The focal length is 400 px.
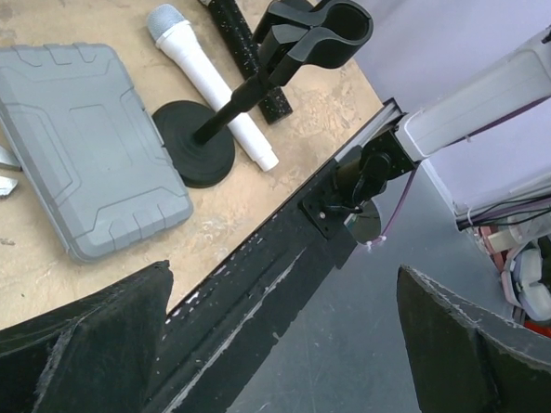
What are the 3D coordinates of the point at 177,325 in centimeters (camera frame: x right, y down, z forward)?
(-9.8, 11.9, 40.8)

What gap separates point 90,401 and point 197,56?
449 millimetres

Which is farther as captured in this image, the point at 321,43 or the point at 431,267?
the point at 431,267

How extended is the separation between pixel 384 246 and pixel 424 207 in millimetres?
174

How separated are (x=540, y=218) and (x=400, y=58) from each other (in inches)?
16.55

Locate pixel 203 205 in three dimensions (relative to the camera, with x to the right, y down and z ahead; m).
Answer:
(-0.083, -0.001, 0.473)

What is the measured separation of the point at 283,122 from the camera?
1.973 ft

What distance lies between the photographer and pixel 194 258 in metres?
0.446

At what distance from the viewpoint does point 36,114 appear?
34.5cm

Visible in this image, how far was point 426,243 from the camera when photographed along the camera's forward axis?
28.64 inches

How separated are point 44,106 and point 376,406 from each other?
1.699 feet

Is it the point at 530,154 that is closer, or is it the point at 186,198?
the point at 186,198

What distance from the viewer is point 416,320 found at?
0.119m

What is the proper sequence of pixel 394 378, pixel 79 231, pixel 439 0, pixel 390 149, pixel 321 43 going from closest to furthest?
pixel 321 43, pixel 79 231, pixel 390 149, pixel 394 378, pixel 439 0

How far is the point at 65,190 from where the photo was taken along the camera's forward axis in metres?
0.341

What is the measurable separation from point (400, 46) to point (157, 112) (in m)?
0.519

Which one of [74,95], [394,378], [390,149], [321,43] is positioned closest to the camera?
[321,43]

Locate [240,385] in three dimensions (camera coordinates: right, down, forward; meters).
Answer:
(-0.036, 0.189, 0.423)

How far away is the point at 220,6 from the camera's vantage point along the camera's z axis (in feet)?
1.788

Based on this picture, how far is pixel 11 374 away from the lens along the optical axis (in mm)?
69

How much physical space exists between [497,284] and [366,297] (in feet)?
1.476

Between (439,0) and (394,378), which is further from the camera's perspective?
(439,0)

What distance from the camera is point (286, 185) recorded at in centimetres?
56.6
